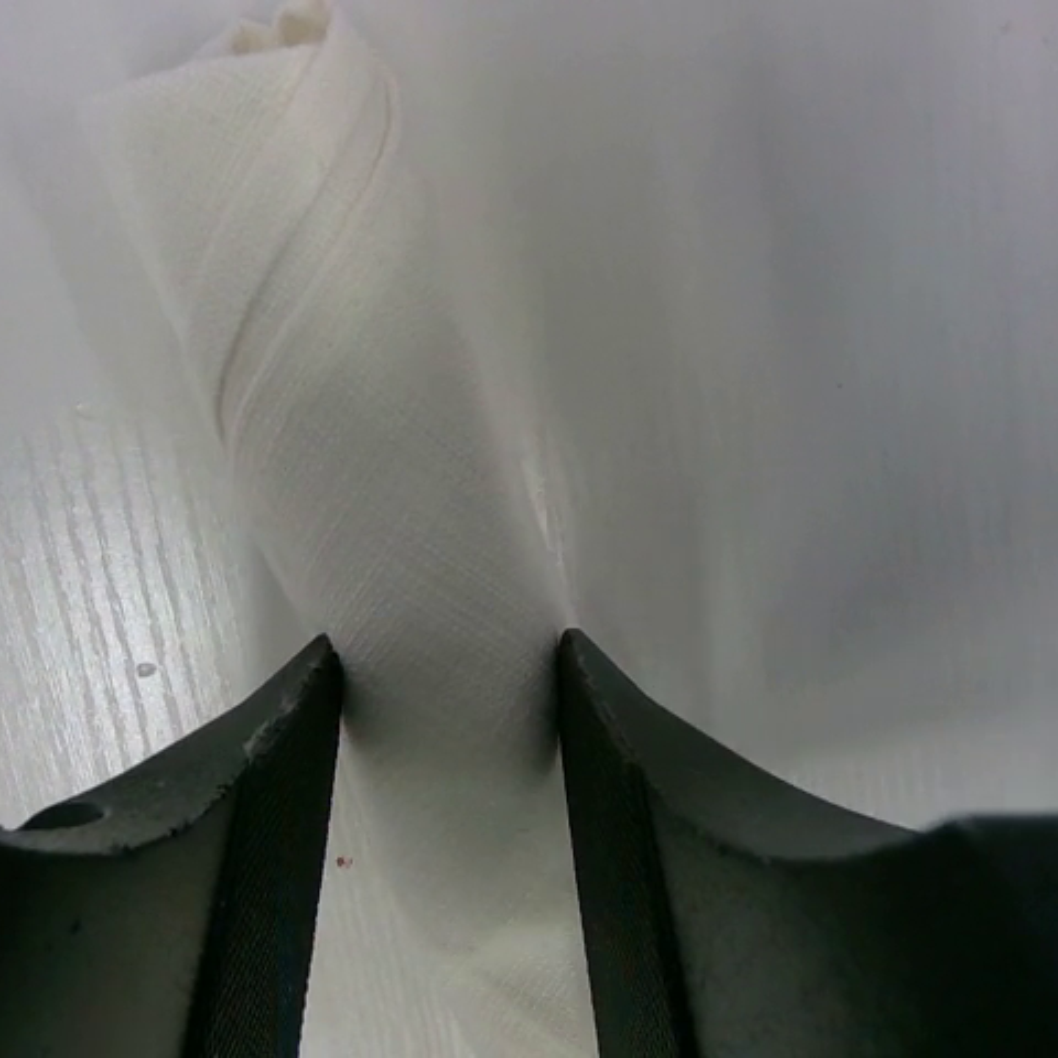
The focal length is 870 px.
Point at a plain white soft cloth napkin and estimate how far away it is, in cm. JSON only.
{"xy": [276, 214], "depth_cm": 13.9}
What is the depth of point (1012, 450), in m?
0.174
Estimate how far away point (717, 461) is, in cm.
16.5
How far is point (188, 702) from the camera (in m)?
0.158
